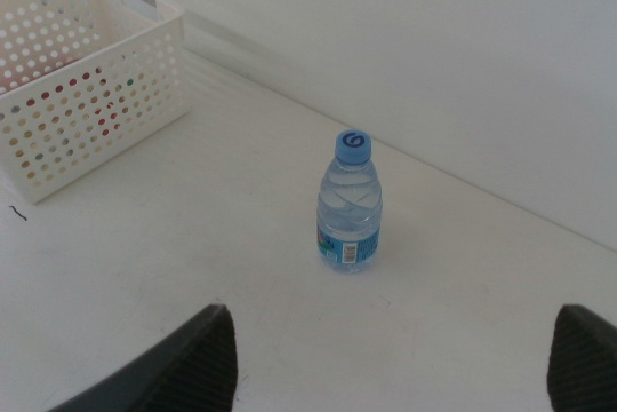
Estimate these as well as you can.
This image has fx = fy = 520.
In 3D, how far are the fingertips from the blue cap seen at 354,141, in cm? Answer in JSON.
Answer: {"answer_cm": 34.0}
